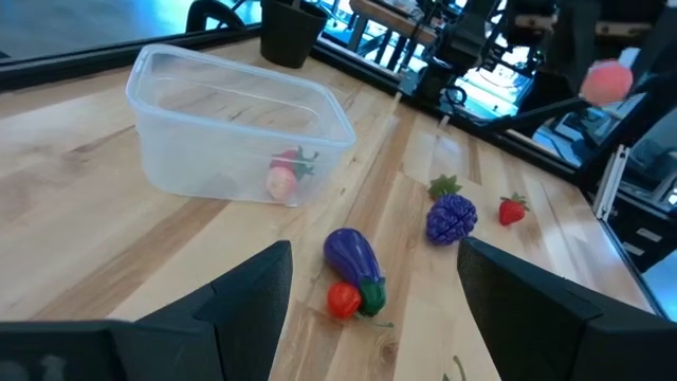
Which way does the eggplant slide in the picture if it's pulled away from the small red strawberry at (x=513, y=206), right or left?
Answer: left
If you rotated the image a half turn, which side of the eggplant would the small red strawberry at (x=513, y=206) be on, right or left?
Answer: left
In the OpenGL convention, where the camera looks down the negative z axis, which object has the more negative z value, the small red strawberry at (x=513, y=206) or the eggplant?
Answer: the small red strawberry
